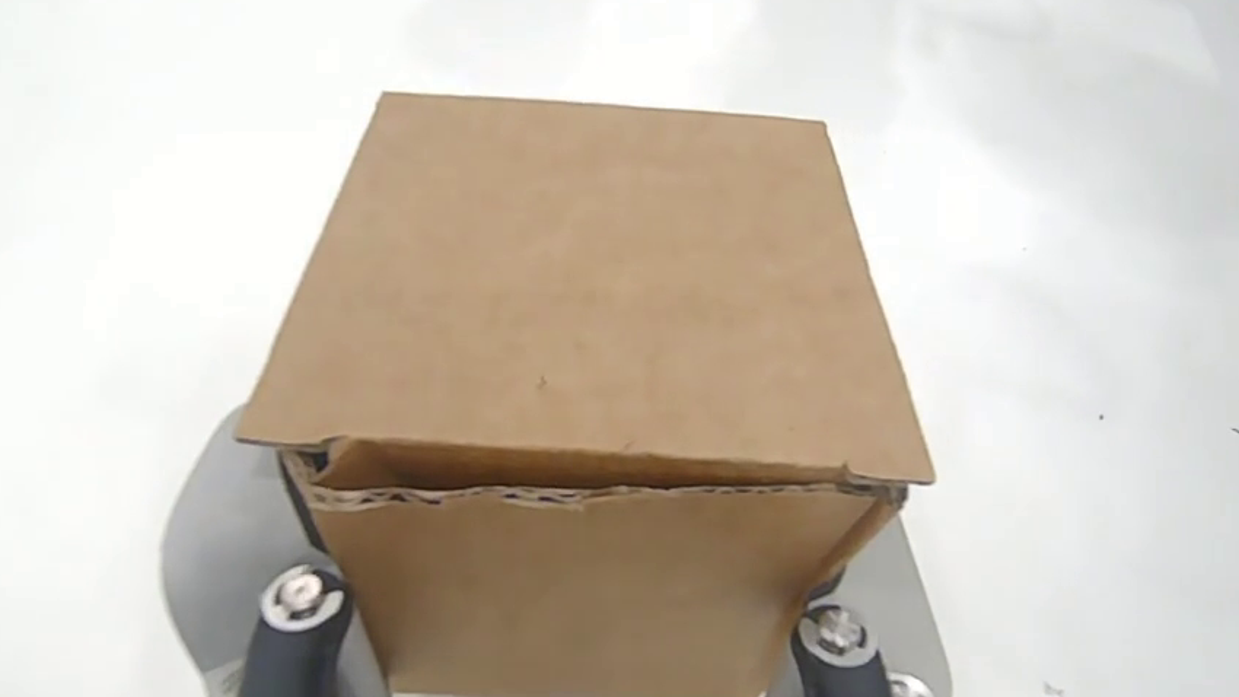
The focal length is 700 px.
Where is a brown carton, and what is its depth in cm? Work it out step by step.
Location: (579, 395)
Endpoints: (256, 384), (917, 423)
Apparent size = sqrt((917 - 256)^2 + (423 - 384)^2) = 662 px
Physical size ≈ 8.1 cm
Distance = focal length * physical size / apparent size = 700 * 8.1 / 662 = 8.6 cm
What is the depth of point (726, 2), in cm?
28.7
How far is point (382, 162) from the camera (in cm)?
11.3
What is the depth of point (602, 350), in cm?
9.0
